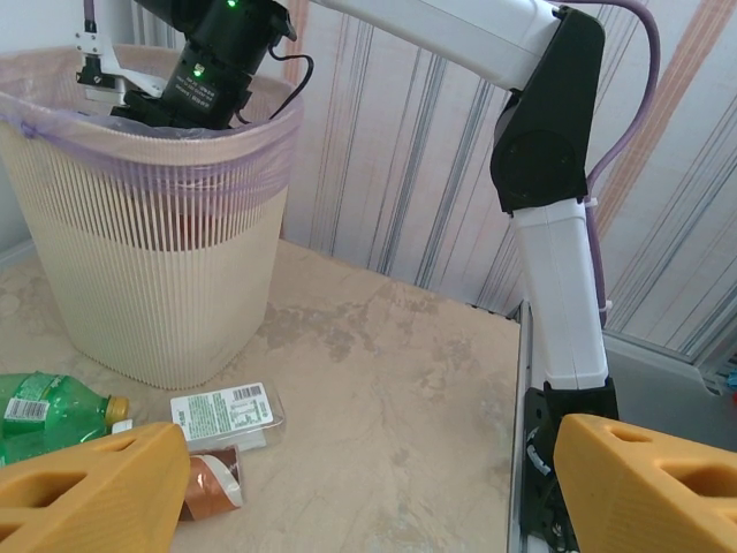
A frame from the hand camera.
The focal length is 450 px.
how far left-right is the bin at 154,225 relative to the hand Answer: 0.174 metres to the left.
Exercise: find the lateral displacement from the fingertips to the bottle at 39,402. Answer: 0.296 metres to the left.
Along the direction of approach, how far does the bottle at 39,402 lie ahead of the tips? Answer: 0.238 metres.
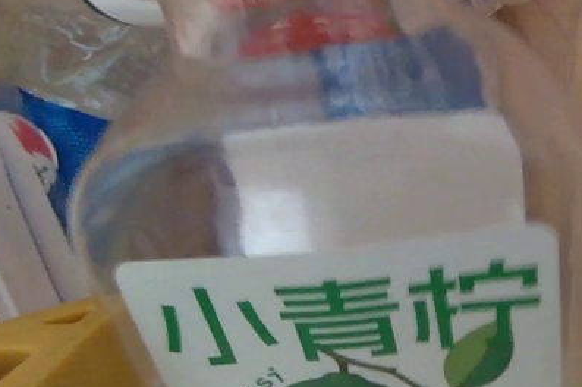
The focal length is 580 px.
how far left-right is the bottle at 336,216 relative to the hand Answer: 0.005 metres to the left.
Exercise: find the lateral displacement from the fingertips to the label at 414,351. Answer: 0.004 metres to the right.
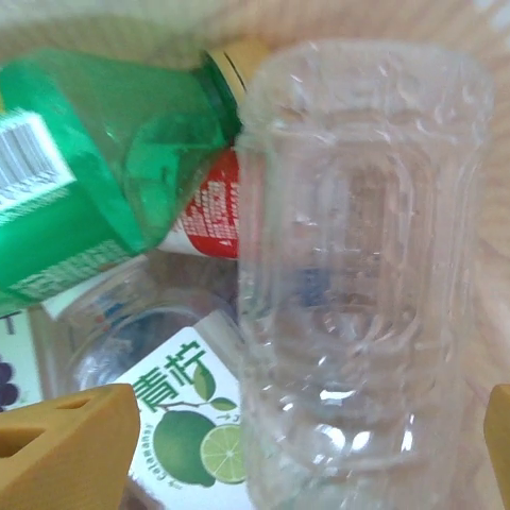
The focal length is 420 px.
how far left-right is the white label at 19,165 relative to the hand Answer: 0.068 metres to the left.
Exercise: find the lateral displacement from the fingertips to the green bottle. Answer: 0.054 metres to the left.
